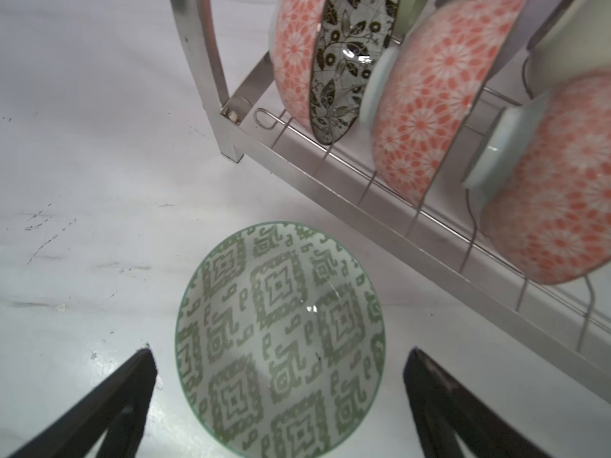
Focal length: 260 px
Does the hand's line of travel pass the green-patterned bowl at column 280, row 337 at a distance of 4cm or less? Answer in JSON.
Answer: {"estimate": false}
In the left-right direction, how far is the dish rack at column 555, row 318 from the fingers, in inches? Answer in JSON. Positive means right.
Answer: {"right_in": 8.4}
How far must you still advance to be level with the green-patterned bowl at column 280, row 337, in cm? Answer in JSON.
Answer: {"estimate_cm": 7.1}
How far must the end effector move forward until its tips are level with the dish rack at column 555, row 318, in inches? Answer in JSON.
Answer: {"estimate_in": 3.0}
